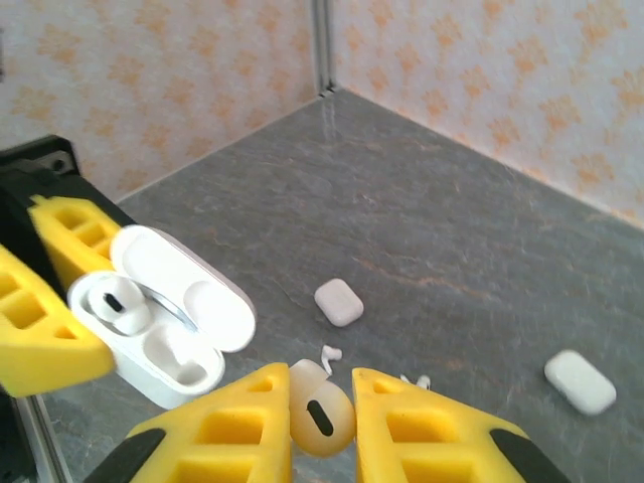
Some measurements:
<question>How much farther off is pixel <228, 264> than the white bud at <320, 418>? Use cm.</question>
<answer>Approx. 46.1 cm.</answer>
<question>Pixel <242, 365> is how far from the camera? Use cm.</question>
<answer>Approx. 44.3 cm.</answer>
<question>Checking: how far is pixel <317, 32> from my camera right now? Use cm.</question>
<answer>Approx. 82.8 cm.</answer>
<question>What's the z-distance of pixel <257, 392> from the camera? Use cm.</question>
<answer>Approx. 7.6 cm.</answer>
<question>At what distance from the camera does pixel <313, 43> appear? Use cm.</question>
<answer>Approx. 84.6 cm.</answer>
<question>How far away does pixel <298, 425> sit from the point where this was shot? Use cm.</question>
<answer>Approx. 8.3 cm.</answer>
